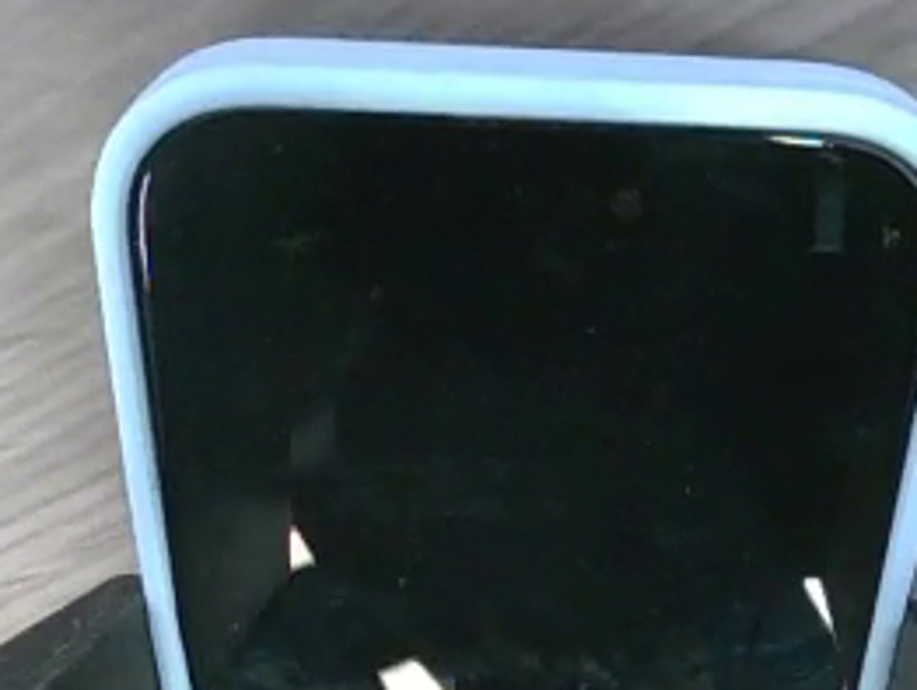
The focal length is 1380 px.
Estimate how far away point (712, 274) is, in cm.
11.5
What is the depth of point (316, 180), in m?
0.112
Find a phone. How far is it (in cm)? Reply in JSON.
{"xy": [533, 366], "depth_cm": 12.0}
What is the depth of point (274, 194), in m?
0.112
